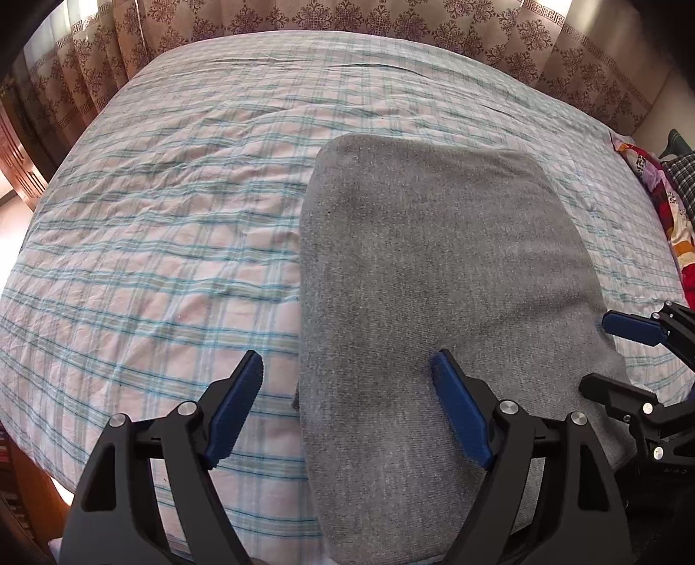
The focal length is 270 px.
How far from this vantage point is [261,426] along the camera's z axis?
120 millimetres

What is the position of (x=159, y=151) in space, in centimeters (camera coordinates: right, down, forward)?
(-20.8, -15.2, 22.0)

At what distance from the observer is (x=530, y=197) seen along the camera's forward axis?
0.564 feet

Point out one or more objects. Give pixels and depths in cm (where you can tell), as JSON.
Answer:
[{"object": "bed", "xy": [152, 217], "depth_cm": 19.0}, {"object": "bright patterned bedding", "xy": [664, 204]}]

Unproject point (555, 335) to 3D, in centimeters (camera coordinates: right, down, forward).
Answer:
(12.4, 2.9, 11.9)

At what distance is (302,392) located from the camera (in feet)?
0.332

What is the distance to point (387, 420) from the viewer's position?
0.097 metres

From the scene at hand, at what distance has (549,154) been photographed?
0.303 m

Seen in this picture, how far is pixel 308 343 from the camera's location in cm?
10.8

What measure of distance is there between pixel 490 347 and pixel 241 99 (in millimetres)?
376

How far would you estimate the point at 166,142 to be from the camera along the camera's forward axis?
0.225 meters

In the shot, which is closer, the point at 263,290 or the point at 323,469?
the point at 323,469

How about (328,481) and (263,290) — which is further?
(263,290)

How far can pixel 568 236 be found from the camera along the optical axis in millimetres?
159

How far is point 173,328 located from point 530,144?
0.501m

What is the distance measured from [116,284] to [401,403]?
209 mm

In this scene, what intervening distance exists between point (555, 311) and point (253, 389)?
0.173 metres

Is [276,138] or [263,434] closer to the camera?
[263,434]
